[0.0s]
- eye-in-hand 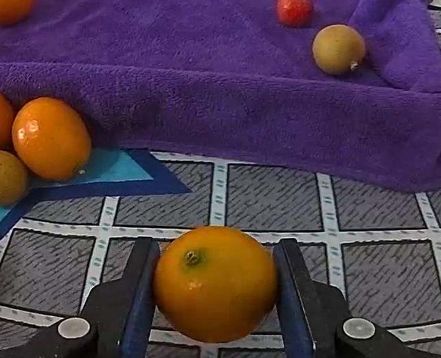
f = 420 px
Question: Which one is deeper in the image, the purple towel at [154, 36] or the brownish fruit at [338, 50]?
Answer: The purple towel.

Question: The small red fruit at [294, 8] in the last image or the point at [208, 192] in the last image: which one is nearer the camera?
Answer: The point at [208, 192] in the last image.

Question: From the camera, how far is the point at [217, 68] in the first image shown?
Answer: About 210 millimeters.

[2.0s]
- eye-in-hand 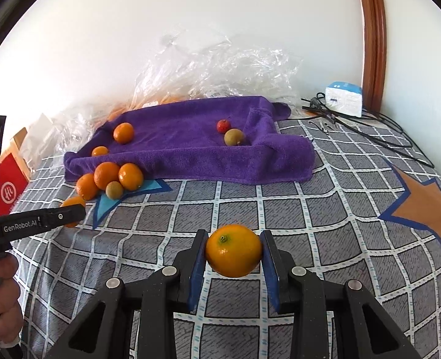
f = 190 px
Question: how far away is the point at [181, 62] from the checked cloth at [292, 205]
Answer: About 440 millimeters.

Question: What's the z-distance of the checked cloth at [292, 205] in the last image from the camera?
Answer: About 167 millimeters.

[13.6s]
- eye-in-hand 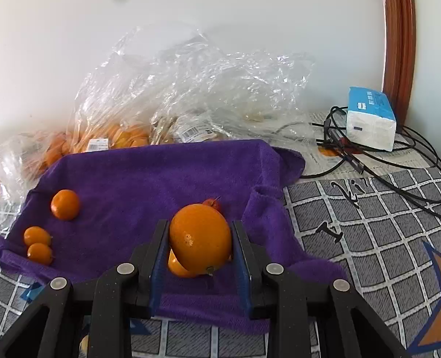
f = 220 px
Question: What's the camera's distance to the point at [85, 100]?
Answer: About 347 millimeters.

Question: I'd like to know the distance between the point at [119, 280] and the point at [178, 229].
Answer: About 40 millimeters.

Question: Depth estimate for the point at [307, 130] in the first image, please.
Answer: About 158 millimeters.

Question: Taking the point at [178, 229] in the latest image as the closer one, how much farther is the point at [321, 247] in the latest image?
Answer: About 95 millimeters.

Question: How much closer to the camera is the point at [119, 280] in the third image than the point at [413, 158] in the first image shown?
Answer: 89 millimeters.

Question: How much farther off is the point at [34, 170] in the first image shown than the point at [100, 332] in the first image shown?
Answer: About 80 millimeters.

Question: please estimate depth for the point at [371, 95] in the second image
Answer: About 396 millimeters.

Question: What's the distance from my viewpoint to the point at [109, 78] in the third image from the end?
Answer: About 157 millimeters.

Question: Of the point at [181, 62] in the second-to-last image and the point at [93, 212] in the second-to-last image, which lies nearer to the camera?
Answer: The point at [93, 212] in the second-to-last image.

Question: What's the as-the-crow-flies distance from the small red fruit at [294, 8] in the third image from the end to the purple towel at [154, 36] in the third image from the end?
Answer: About 84 millimeters.

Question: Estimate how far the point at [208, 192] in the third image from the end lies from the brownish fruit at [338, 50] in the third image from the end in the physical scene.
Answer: About 97 millimeters.

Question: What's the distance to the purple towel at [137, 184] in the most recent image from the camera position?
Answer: About 294 millimeters.

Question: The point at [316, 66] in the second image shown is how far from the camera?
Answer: About 416 millimeters.

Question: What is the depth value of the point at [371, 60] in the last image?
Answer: About 364 millimeters.

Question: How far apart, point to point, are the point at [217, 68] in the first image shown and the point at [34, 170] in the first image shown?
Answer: About 106 millimeters.

